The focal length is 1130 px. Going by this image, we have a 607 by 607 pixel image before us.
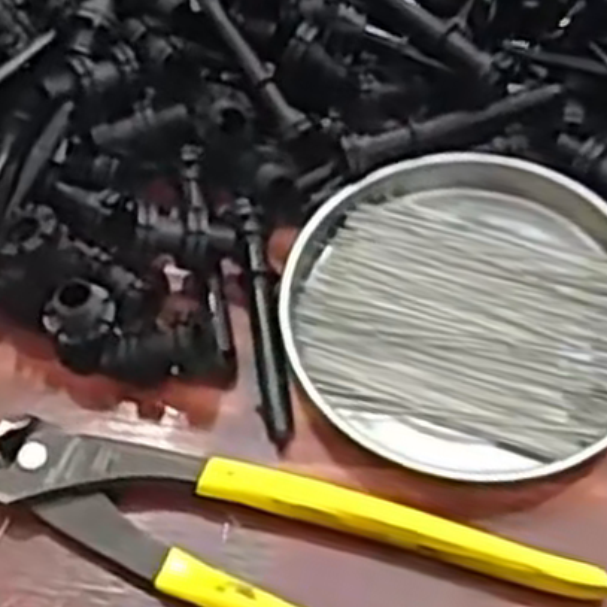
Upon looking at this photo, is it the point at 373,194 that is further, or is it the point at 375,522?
the point at 373,194

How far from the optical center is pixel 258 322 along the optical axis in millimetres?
414

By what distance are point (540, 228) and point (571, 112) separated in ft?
0.169

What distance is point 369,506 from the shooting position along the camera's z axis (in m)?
0.376

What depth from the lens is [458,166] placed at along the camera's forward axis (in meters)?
0.445

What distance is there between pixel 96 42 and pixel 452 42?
0.141m

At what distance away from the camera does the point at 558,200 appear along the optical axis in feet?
1.440

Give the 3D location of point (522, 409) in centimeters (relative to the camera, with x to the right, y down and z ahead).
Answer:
(7.7, 3.7, 39.9)

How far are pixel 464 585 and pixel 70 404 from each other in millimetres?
152

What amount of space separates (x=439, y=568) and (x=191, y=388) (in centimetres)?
10.8

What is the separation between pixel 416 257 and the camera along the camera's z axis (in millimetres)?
433

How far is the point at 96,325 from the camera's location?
39.8cm

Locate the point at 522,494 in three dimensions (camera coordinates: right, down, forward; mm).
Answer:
(74, 64, 386)

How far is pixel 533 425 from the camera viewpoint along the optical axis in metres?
0.395

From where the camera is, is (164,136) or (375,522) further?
(164,136)

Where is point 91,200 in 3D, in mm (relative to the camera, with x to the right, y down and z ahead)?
(-78, -38, 417)

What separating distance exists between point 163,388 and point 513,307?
0.432 ft

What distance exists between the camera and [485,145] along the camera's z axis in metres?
0.450

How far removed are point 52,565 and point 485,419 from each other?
0.505 ft

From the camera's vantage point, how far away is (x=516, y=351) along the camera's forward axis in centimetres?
41.0

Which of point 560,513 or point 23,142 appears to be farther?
point 23,142
